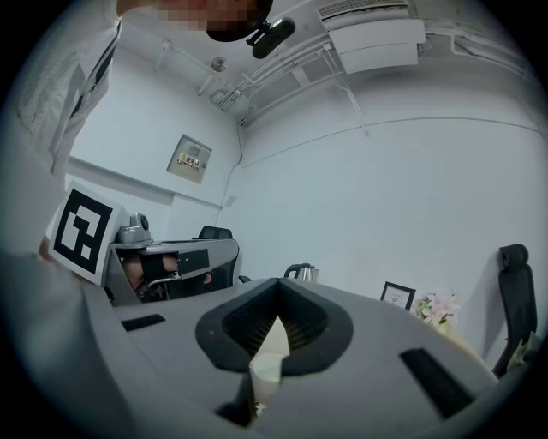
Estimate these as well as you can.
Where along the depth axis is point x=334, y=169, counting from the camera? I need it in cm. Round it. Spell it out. ninety-seven centimetres
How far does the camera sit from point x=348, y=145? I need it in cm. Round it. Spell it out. ninety-three centimetres
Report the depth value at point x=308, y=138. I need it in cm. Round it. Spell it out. one hundred twenty centimetres
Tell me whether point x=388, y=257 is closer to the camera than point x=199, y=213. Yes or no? yes
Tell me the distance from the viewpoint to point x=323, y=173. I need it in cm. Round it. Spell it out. one hundred three centimetres
